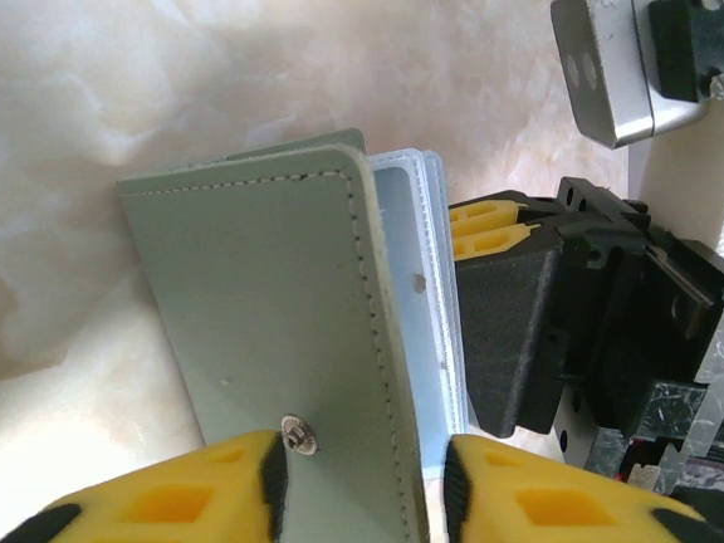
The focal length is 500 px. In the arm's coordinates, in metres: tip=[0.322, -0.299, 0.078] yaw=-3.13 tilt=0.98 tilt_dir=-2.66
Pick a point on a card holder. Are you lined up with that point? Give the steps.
Card holder: at (255, 309)
Where the gripper would land, going straight down: (365, 456)
Offset right in the picture ~ -0.011 m
Offset up in the picture ~ 0.027 m
Picture right, in the arm's axes = (cos(yaw), sin(yaw)) = (cos(-3.13), sin(-3.13)) = (-1.000, -0.012)
Picture up, in the arm's axes = (-sin(yaw), cos(yaw)) = (0.012, -1.000)
Move = offset right * picture right + offset up * picture up = -0.011 * (-1.000, -0.012) + 0.027 * (0.012, -1.000) = (0.011, -0.027) m
Goal = tip + move = (0.322, -0.299) + (0.011, -0.027) = (0.333, -0.326) m
Length of the move = sqrt(0.011**2 + (-0.027)**2) = 0.029 m
Lined up (within 0.02 m)? 0.029 >= 0.02, so no
